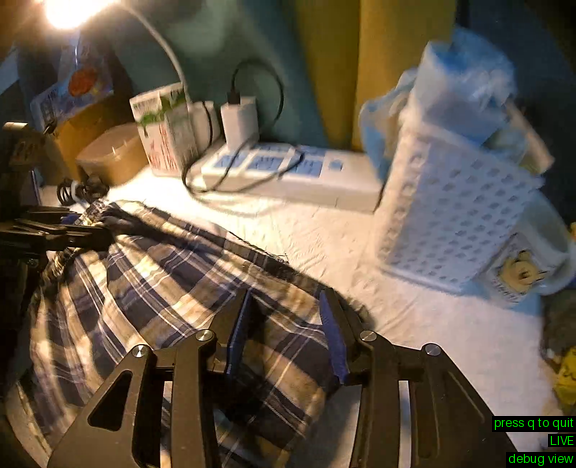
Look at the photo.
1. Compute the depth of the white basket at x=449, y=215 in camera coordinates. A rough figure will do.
approximately 112 millimetres
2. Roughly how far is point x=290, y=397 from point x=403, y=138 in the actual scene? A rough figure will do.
approximately 158 millimetres
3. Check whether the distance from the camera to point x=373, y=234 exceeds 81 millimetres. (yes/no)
yes
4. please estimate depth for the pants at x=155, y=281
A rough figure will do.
approximately 139 millimetres
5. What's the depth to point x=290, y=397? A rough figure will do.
approximately 94 millimetres
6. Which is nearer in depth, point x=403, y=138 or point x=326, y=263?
point x=403, y=138
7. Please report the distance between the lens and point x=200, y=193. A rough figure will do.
approximately 242 millimetres
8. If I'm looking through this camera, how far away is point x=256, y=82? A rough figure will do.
approximately 186 millimetres
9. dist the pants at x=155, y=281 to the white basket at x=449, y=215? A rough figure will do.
approximately 209 millimetres
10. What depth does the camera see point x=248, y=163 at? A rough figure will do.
approximately 233 millimetres
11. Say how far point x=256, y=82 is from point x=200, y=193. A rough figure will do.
approximately 141 millimetres
